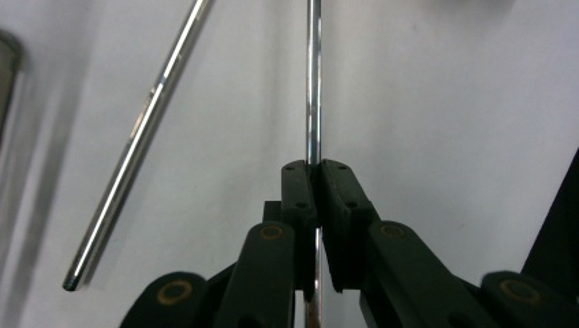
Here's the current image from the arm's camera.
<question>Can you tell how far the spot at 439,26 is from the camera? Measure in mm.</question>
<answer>126 mm</answer>
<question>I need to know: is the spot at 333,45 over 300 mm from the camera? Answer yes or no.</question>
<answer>No</answer>
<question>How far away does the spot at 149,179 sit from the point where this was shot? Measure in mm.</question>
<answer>132 mm</answer>
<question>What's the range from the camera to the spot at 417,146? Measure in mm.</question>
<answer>132 mm</answer>
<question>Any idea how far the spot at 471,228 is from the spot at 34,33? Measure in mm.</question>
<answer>210 mm</answer>
